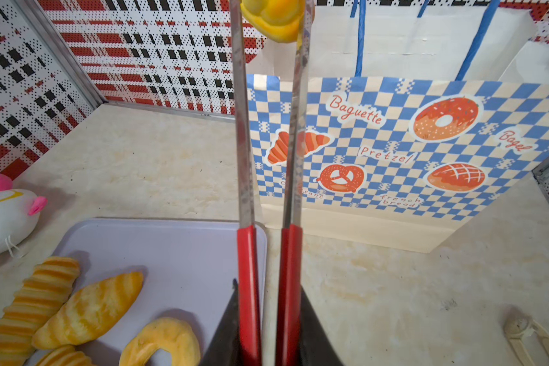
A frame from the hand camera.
Which side of the frame, left or right, holds the striped croissant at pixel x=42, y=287?
[A] right [B] left

[B] left

Would shoving the lilac tray at pixel x=183, y=254 rightward bring it closer to the middle of the picture?
[A] yes [B] no

[A] yes

Pushing the striped croissant leftward: does that bring it nearer the image centre?
[A] yes [B] no

[B] no

If the photo were rotated a quarter turn clockwise, would the lilac tray at pixel x=183, y=254 end up nearer the bottom or top?
[A] bottom [B] top

[B] top

